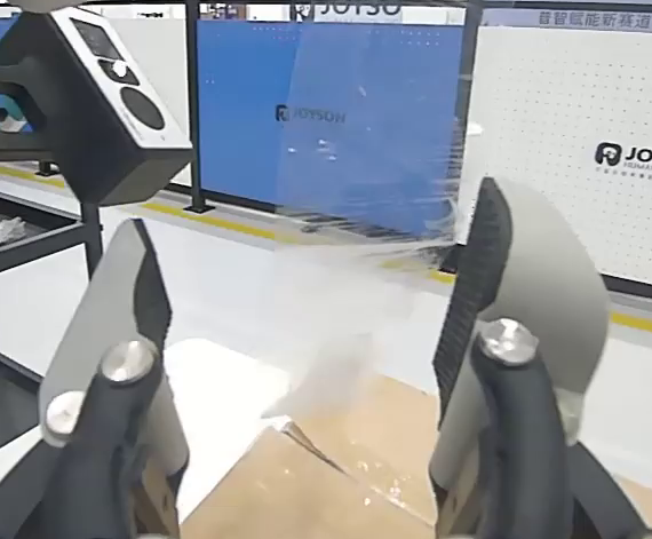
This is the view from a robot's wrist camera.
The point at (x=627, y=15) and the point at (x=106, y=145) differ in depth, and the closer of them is the point at (x=106, y=145).
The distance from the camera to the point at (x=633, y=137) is two hundred three centimetres.
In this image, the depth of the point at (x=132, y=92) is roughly seventeen centimetres.
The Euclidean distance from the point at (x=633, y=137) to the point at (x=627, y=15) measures forty-six centimetres.
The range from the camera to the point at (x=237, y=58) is two hundred seventy-eight centimetres.
